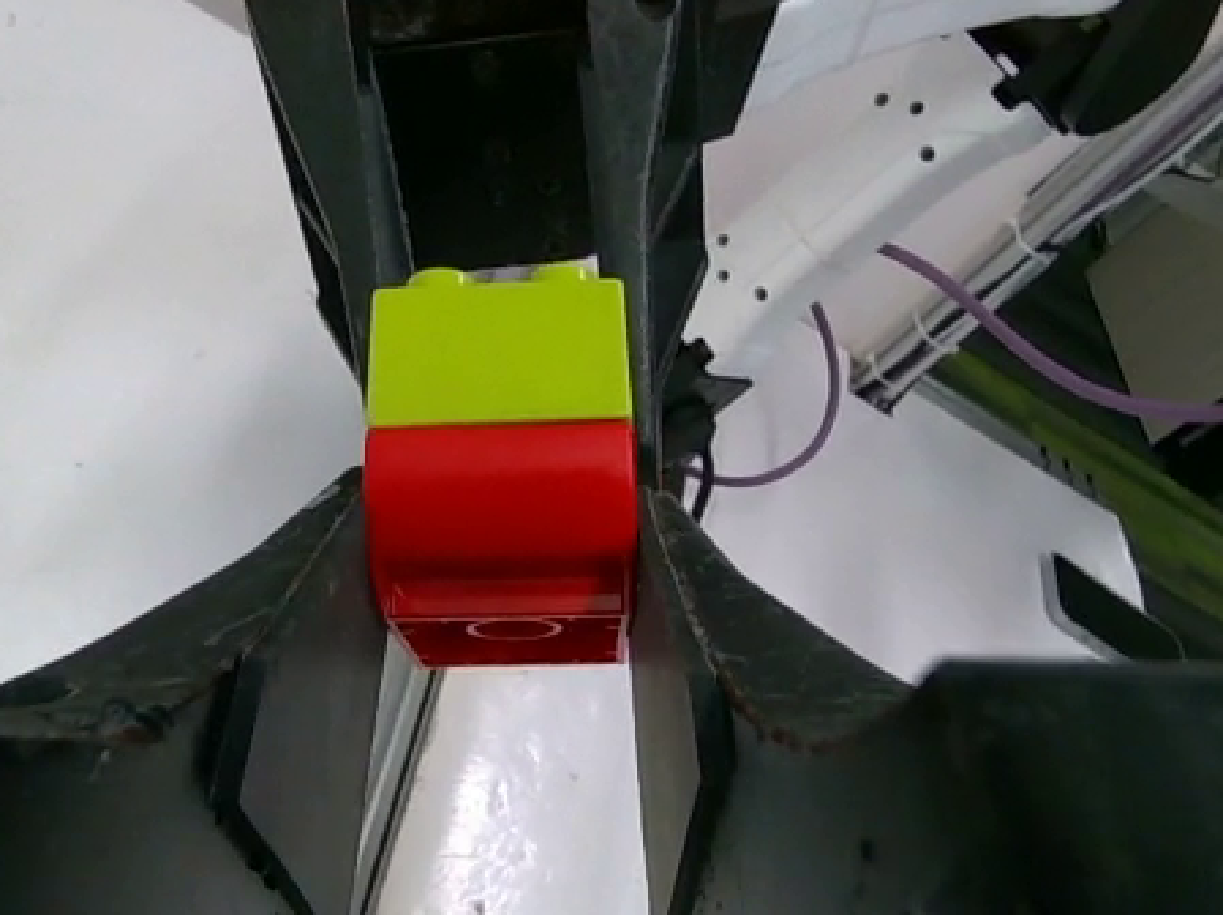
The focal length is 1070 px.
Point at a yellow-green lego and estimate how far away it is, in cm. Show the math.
Location: (461, 349)
Edges: (371, 350), (624, 341)
Apparent size = √((624 − 371)² + (350 − 341)²) = 253 px
Physical size ≈ 3.1 cm
Depth = focal length × physical size / apparent size = 1070 × 3.1 / 253 = 13.1 cm
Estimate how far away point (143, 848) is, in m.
0.060
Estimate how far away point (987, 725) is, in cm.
3.7
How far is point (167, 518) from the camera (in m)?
0.515
